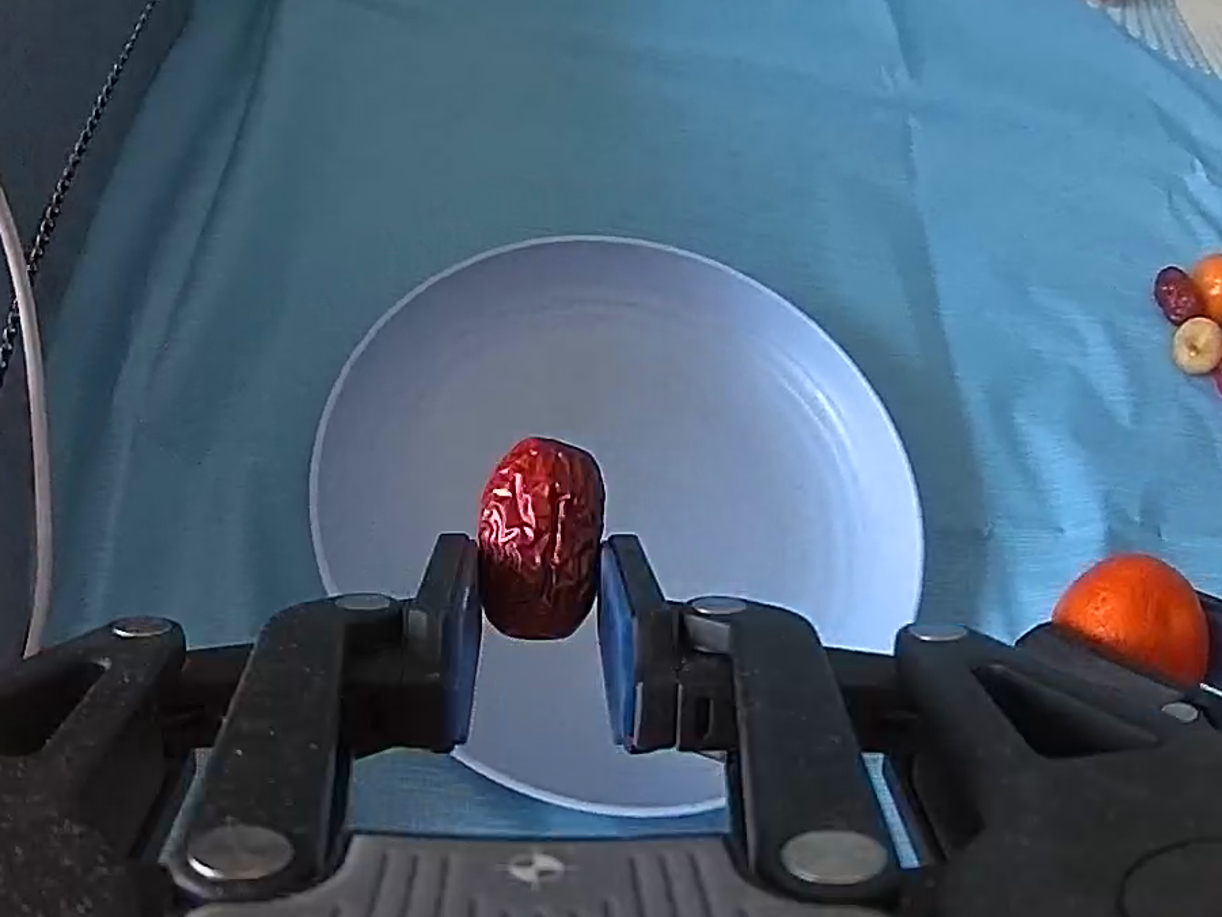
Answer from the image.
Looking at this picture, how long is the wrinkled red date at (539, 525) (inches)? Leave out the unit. 1.1
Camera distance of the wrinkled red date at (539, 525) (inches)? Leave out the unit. 5.4
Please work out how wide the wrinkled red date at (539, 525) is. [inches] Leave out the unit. 0.7
